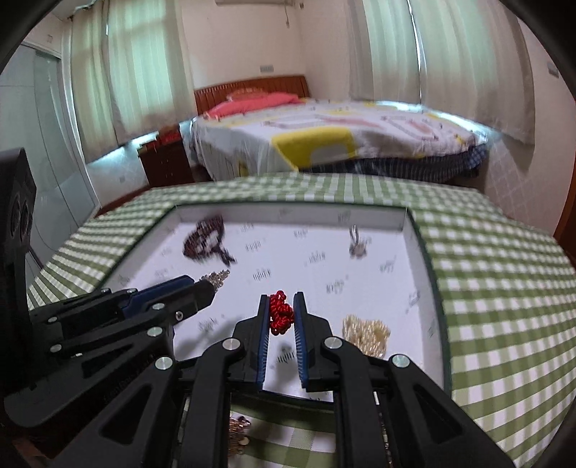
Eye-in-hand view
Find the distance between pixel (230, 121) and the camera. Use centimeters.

125.5 centimetres.

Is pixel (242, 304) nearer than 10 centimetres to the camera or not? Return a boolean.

False

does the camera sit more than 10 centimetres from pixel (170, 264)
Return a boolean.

True

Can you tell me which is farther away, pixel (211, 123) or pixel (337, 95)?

Pixel (337, 95).

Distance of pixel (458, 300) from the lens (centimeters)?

15.6 centimetres.

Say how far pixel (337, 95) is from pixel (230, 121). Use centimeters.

143.3 centimetres.

